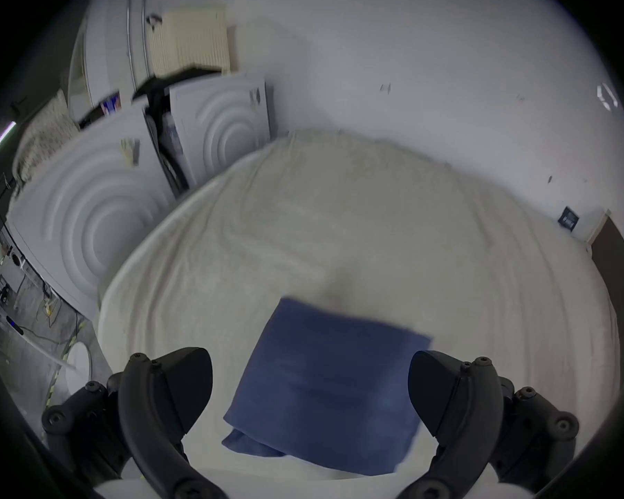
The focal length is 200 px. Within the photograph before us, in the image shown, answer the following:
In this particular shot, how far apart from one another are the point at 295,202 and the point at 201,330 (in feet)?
1.067

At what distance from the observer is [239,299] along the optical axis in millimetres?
290

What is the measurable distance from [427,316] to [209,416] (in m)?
0.348

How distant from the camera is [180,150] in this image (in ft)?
1.856

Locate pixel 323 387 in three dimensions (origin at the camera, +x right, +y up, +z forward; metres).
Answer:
(0.013, -0.168, 0.200)

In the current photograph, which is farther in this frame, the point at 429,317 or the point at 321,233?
the point at 321,233

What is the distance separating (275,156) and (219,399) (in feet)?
2.245

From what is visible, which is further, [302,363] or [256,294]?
[256,294]

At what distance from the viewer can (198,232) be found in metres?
0.392

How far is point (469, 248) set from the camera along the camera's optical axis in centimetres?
34.7

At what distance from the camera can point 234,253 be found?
350 mm

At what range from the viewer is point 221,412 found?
0.179 m

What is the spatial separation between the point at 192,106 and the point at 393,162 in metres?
0.764

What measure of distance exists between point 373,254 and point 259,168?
0.449 m

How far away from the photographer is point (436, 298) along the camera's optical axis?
27.9cm

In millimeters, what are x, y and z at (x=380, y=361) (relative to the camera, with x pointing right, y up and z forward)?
(89, -146, 219)

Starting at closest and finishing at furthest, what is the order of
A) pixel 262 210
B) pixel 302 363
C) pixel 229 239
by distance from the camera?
1. pixel 302 363
2. pixel 229 239
3. pixel 262 210

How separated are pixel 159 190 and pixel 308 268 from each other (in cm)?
61.8

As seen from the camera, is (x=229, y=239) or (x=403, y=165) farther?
(x=403, y=165)

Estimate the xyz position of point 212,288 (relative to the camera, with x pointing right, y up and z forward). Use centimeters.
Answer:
(-16.9, -6.5, 30.4)

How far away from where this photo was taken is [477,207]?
1.527 ft

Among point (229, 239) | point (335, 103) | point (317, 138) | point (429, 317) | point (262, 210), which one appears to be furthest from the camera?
point (335, 103)

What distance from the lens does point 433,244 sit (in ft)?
1.171
